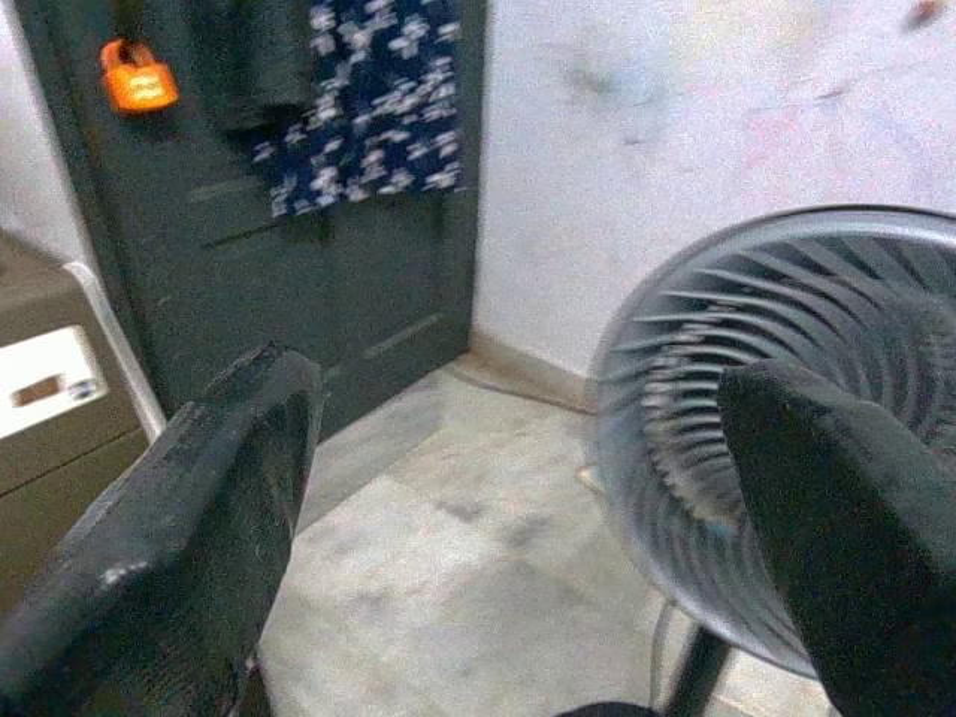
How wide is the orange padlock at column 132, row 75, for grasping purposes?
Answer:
~7.7 cm
